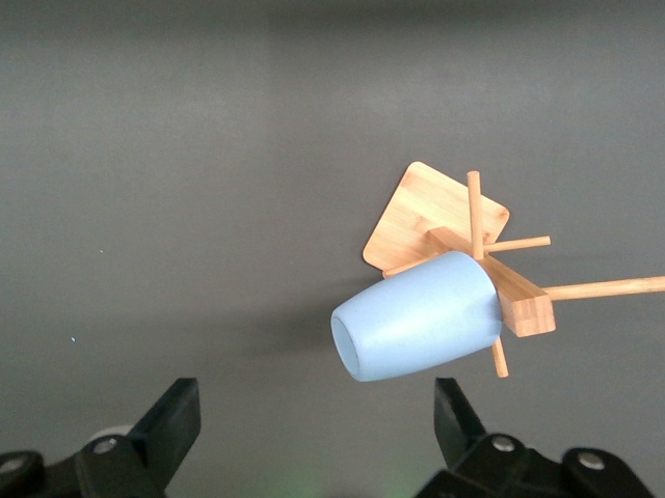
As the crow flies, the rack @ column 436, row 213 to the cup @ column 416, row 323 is 13.1 inches.
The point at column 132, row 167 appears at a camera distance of 23.3 inches.
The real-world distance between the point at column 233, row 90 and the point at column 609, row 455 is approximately 23.0 inches.
